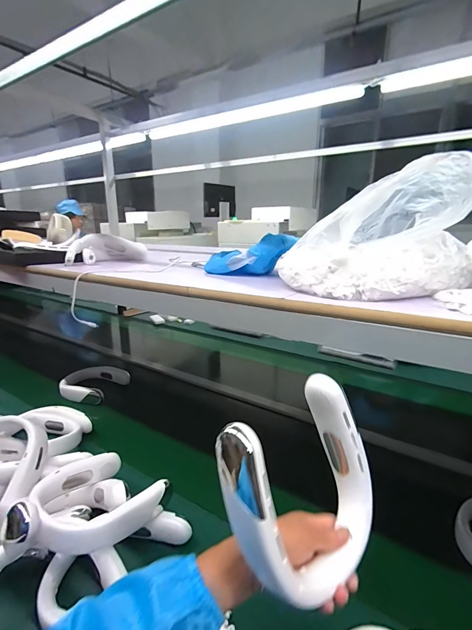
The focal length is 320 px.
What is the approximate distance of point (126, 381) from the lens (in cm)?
120.2

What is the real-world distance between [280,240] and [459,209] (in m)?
0.307

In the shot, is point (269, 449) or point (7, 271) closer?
point (7, 271)

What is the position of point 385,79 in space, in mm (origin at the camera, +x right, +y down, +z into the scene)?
(557, -877, 1186)

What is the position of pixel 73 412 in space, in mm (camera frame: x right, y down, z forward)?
(-453, 271, 889)

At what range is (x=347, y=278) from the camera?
45.3 centimetres

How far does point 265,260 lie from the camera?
663mm

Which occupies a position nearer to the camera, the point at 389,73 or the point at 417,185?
the point at 417,185

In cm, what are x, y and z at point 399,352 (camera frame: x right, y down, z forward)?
(72.0, 16.5, 140.2)

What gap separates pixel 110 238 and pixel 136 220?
5.282ft

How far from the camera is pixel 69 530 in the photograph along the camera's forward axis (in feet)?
1.512

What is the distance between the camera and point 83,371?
119.2 cm

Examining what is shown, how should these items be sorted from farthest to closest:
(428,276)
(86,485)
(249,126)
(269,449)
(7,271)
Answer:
(249,126)
(269,449)
(7,271)
(86,485)
(428,276)

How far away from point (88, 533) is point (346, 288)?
0.515 m

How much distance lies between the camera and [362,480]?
0.400 meters

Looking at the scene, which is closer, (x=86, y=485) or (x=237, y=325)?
(x=86, y=485)

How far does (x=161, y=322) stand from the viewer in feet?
6.468

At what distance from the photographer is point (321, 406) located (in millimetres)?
409

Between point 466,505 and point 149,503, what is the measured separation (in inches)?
24.89

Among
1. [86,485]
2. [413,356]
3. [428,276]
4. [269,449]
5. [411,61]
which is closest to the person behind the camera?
[428,276]

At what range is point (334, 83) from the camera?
1314 millimetres

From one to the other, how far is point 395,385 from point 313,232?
1067 mm

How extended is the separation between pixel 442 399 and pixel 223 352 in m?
1.088
